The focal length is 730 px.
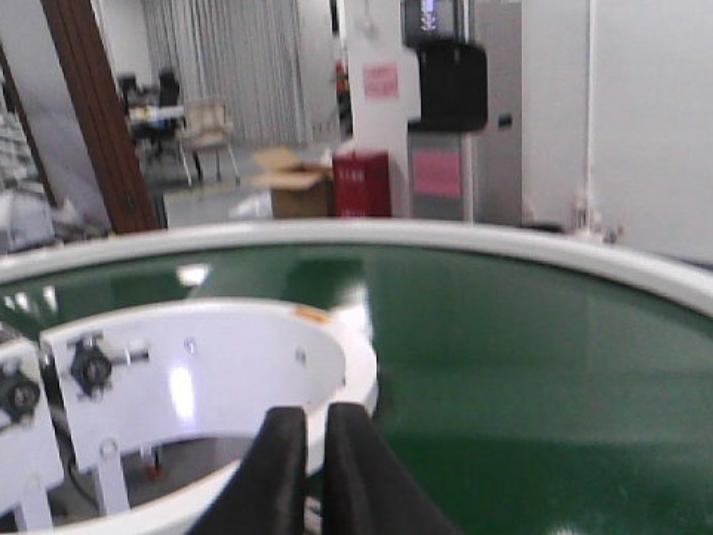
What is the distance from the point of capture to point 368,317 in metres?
1.180

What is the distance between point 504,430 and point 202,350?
1.755 feet

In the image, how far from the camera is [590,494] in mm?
697

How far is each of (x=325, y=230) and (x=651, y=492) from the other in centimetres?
106.5

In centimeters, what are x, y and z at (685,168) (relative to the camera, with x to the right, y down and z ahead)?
(145.8, -44.1, 338.4)

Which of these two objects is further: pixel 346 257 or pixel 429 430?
pixel 346 257

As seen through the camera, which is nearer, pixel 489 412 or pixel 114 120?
pixel 489 412

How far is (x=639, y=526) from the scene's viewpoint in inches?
25.51

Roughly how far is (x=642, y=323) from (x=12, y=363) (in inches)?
35.49

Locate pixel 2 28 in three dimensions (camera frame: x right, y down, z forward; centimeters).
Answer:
(-104.4, -70.5, 212.9)

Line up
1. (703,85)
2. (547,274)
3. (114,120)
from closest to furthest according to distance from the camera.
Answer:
1. (547,274)
2. (114,120)
3. (703,85)

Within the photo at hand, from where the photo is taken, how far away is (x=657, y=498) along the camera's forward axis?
684mm

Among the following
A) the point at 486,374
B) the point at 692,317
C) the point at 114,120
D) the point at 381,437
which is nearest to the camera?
the point at 381,437

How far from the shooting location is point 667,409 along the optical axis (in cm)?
84.1

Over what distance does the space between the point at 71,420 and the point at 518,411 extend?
676 millimetres

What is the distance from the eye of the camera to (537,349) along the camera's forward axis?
1.023 metres

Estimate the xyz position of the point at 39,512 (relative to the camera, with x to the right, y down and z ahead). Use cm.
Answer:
(-48.0, 37.2, 108.8)

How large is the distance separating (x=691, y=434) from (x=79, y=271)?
124.5cm

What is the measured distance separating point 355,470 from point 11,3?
7.254 ft

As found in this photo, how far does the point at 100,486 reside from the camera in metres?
1.145

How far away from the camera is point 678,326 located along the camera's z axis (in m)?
1.059

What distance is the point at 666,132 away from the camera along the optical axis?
3.397 meters

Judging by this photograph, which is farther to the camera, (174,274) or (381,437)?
(174,274)
